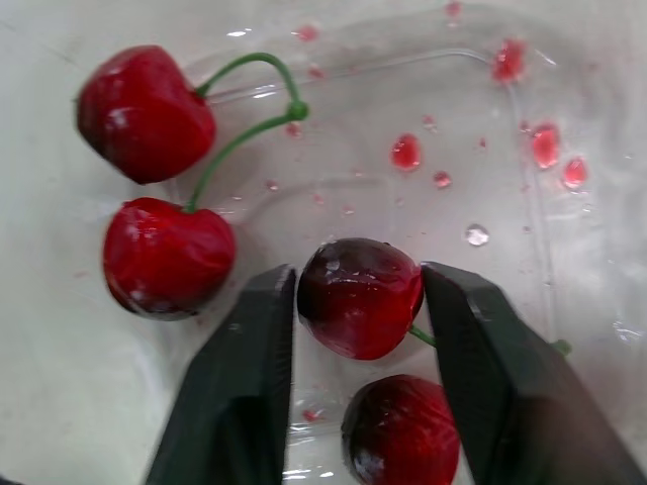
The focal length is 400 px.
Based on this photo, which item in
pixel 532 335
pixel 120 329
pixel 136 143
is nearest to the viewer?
pixel 532 335

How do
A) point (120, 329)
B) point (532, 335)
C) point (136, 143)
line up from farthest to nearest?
point (120, 329)
point (136, 143)
point (532, 335)

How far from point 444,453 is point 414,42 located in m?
0.11

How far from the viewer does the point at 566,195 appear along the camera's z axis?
109 mm

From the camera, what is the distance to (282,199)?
11.2 centimetres

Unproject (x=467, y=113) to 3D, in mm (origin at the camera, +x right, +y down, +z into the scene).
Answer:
(39, -35, 108)

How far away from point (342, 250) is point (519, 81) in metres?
0.07

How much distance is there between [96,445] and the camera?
12.3 cm

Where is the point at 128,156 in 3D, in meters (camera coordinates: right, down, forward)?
(-0.047, -0.021, 0.095)

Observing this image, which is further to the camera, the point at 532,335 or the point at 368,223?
the point at 368,223

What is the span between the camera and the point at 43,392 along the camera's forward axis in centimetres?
12.3

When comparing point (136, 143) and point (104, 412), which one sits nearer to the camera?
point (136, 143)

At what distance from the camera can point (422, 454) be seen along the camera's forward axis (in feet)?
0.32

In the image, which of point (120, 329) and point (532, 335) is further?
point (120, 329)

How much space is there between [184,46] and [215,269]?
0.203 feet

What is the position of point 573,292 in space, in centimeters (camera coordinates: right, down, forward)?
(6.9, 1.4, 11.0)

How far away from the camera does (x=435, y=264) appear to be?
0.10 metres

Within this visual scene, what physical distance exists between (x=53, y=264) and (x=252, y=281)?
7.3cm

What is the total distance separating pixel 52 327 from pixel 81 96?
0.07m

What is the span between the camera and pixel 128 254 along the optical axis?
0.10m

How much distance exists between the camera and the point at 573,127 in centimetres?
10.7

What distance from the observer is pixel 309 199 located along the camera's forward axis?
0.11 meters

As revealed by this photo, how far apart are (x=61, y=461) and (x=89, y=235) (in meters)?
0.07
